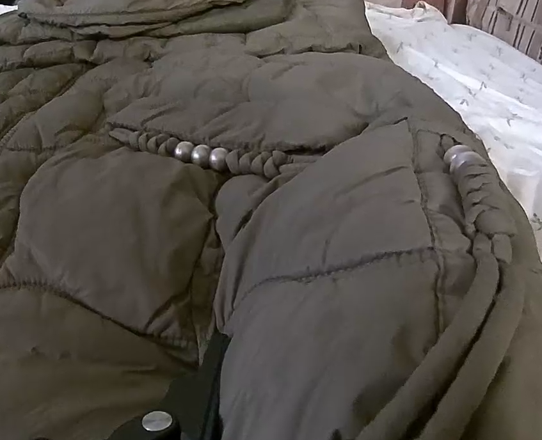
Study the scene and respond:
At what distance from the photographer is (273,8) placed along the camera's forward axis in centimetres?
32.3

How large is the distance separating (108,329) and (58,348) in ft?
0.058

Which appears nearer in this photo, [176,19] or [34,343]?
[34,343]

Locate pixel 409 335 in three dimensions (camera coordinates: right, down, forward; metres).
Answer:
(0.026, 0.021, 0.067)

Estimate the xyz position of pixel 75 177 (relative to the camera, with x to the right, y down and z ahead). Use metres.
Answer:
(-0.086, -0.020, 0.157)

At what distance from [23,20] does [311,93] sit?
0.322 meters

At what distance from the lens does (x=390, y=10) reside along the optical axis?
61.2 cm

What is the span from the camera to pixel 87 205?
0.476ft

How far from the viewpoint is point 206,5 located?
307 millimetres

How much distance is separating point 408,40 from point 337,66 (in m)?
0.294

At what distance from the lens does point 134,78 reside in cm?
25.2

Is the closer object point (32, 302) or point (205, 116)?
point (32, 302)

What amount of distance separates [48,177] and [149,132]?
59 mm

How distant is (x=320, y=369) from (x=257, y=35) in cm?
30.7

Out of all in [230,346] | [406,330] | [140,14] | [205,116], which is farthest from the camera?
[140,14]

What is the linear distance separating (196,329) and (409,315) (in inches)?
3.07

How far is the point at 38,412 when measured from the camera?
8.4 centimetres

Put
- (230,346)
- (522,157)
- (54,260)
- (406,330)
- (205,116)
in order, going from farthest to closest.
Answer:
(522,157) → (205,116) → (54,260) → (230,346) → (406,330)

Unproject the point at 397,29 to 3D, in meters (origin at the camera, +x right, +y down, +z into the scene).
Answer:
(0.187, -0.288, 0.518)

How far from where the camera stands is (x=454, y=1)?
63.5cm

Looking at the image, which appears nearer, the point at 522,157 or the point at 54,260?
the point at 54,260

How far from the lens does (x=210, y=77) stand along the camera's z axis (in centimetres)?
24.6

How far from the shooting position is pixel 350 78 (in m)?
0.232
